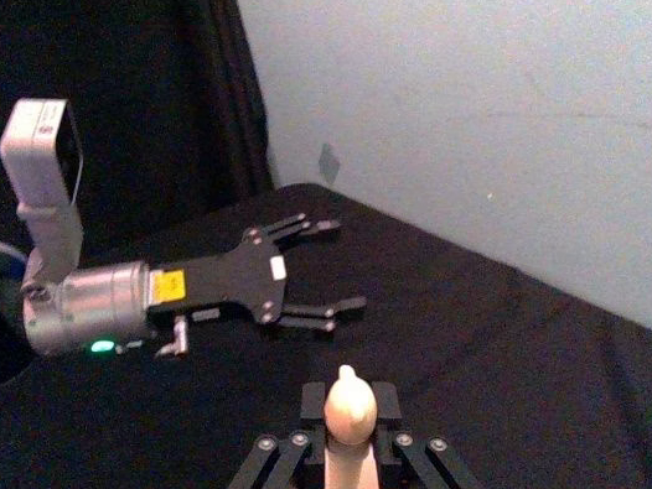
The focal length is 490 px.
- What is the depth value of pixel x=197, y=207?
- 38.5 in
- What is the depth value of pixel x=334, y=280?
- 22.6 in
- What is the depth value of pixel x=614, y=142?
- 15.6 in
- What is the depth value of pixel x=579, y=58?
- 15.6 in
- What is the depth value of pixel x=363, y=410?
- 5.5 in
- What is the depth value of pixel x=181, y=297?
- 13.1 in
